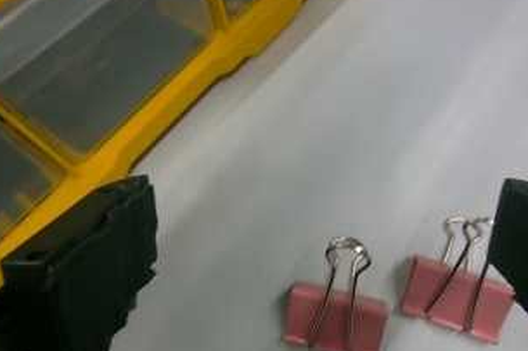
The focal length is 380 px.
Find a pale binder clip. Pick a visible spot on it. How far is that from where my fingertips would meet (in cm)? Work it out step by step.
Where the fingertips would meet: at (319, 206), depth ≈ 11.4 cm
Pale binder clip: at (336, 319), depth ≈ 16.1 cm
Forward = object depth - fingertip depth = 16.1 - 11.4 = 4.7 cm
Right of the fingertips ≈ 1.2 cm
Down from the fingertips ≈ 5.1 cm
Distance = sqrt(forward^2 + right^2 + down^2) = sqrt(4.7^2 + 1.2^2 + 5.1^2) = 7.0 cm
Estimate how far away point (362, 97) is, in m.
0.232
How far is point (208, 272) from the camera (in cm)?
19.0
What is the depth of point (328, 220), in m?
0.198
